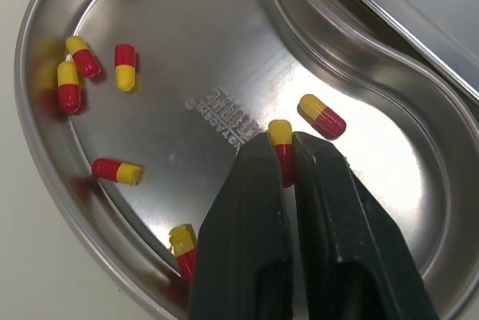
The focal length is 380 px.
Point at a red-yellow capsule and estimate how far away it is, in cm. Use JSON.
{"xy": [330, 125], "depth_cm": 13.5}
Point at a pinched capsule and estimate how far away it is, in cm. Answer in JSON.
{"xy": [69, 89], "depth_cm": 14.0}
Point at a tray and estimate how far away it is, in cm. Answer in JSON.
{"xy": [235, 35], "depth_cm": 15.1}
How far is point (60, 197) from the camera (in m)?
0.116
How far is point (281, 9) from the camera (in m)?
0.150
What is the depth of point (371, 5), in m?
0.131
